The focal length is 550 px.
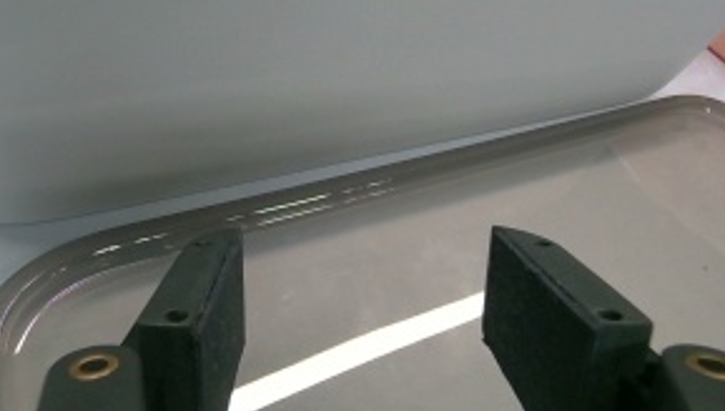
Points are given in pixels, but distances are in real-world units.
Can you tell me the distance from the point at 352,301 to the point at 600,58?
125 mm

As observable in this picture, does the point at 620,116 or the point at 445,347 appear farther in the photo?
the point at 620,116

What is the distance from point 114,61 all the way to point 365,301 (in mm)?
88

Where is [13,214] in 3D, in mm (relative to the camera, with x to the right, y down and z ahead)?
(-89, 2, 130)

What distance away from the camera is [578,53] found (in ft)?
0.619

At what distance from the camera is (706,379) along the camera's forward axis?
0.209 ft

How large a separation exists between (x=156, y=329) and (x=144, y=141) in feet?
0.241

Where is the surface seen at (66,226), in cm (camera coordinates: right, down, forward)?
(-7.9, 0.6, 13.8)

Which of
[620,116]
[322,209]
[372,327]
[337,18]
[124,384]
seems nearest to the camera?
[124,384]

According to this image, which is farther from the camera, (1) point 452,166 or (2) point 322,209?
(1) point 452,166

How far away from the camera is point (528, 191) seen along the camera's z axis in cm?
19.9

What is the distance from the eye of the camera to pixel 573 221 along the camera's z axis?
7.71 inches

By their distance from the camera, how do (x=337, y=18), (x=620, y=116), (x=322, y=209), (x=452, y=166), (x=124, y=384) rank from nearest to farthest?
1. (x=124, y=384)
2. (x=337, y=18)
3. (x=322, y=209)
4. (x=452, y=166)
5. (x=620, y=116)

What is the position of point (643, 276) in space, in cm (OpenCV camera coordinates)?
(9.3, 2.4, 18.9)

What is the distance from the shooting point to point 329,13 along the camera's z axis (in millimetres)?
121

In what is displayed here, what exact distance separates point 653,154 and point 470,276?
11.7cm

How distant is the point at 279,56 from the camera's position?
12.5 cm

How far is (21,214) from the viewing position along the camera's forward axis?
131mm

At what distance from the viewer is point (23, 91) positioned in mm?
100

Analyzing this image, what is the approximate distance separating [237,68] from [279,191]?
5.1cm

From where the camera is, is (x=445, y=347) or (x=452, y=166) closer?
(x=445, y=347)

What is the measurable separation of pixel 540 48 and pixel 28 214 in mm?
153

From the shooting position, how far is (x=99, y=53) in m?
0.101
